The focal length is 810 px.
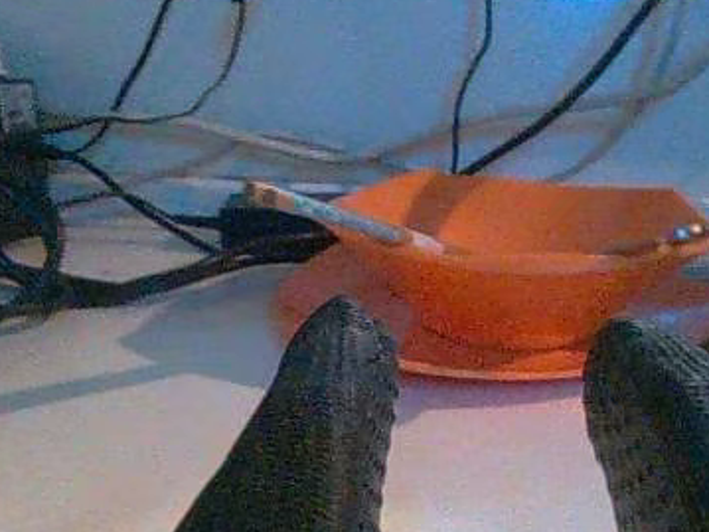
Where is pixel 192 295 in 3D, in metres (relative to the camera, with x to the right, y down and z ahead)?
(-0.086, 0.016, 0.441)

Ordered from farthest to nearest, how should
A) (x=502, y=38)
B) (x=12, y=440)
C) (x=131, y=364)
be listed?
(x=502, y=38) > (x=131, y=364) > (x=12, y=440)

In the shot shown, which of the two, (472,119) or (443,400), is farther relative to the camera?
(472,119)

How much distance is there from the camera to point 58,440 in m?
0.296

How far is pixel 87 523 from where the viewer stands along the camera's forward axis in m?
0.247

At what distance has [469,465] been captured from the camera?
10.65 inches

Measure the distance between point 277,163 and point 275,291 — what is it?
0.150 m

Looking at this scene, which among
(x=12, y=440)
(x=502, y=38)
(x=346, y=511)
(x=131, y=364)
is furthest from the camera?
(x=502, y=38)

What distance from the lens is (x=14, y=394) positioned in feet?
1.085

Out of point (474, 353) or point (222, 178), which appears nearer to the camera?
point (474, 353)

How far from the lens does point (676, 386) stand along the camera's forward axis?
77 mm

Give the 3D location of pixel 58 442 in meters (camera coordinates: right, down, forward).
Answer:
(-0.106, 0.063, 0.296)

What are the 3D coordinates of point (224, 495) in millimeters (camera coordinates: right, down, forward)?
(-11, 20, 69)

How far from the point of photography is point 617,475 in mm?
85

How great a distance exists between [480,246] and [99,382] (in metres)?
0.211

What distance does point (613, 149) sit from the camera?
1.760 ft

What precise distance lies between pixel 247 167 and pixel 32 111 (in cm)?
14.2

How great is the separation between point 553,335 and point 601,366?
0.251 meters

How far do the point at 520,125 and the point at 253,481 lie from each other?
48.9 centimetres

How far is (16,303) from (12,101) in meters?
0.184

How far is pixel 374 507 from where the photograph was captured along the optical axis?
73 millimetres

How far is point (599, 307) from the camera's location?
323 mm

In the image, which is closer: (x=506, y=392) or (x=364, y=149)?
(x=506, y=392)
